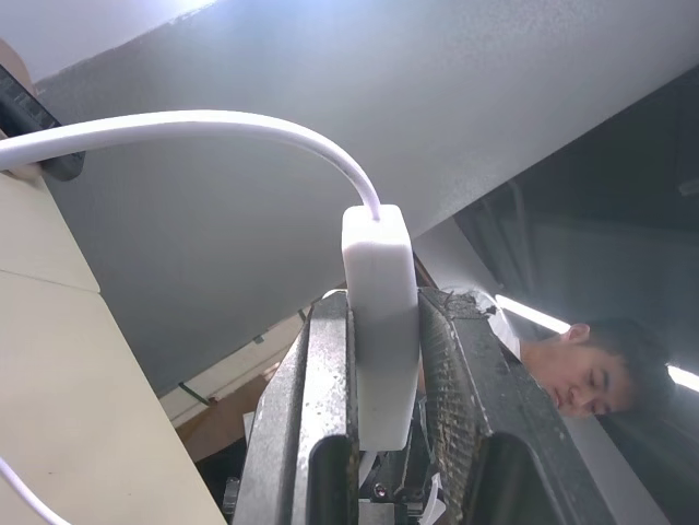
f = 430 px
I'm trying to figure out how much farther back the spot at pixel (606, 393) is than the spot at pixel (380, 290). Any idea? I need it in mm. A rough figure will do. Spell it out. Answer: six hundred forty-nine millimetres
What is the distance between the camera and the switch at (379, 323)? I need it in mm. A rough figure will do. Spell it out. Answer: ninety-seven millimetres
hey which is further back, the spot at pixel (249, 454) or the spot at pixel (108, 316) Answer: the spot at pixel (108, 316)
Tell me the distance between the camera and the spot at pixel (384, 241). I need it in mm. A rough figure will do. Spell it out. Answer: ninety-three millimetres
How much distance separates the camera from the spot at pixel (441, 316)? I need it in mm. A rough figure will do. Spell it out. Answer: eighty-three millimetres
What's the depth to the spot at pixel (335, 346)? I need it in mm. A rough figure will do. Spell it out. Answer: seventy-five millimetres
